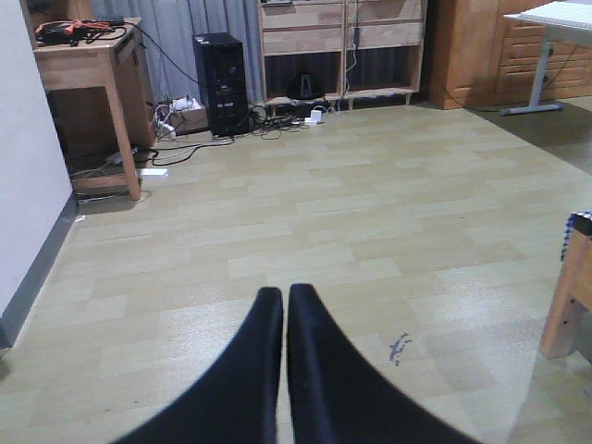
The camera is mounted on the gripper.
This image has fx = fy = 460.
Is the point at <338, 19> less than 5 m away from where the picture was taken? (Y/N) Y.
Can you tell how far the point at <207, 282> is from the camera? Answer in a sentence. The estimated depth of the point at <207, 282> from the camera is 1.63 m.
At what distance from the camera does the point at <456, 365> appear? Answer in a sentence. The distance from the camera to the point at <456, 365> comes out to 1.26 m.
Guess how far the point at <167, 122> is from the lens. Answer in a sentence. The estimated depth of the point at <167, 122> from the camera is 3.05 m.
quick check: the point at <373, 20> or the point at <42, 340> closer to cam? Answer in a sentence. Of the point at <373, 20> and the point at <42, 340>, the one in front from the camera's view is the point at <42, 340>.
